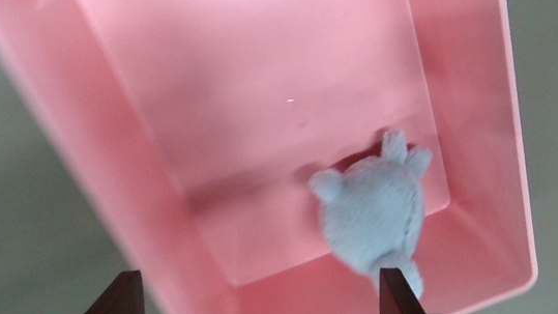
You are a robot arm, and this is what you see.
<question>Across and up/down, how far is the pink bin near (208, 39) from where the TCP is pointing?
A: right 4.5 cm, up 10.9 cm
B: left 4.5 cm, up 10.9 cm
C: left 4.5 cm, down 10.9 cm
D: right 4.5 cm, down 10.9 cm</question>
<answer>B</answer>
<question>How far does the camera sit from the small pale grey plush toy near (372, 203)?
A: 58.4 cm
B: 28.5 cm
C: 119.5 cm</question>
<answer>B</answer>
<question>In the direction the gripper is pointing, how far off is the pink bin near (208, 39)?
A: 13.7 cm
B: 6.6 cm
C: 3.2 cm</question>
<answer>A</answer>
<question>How far to the left or right of where the gripper is pointing is the small pale grey plush toy near (372, 203)?
A: left 7.2 cm
B: right 7.2 cm</question>
<answer>B</answer>
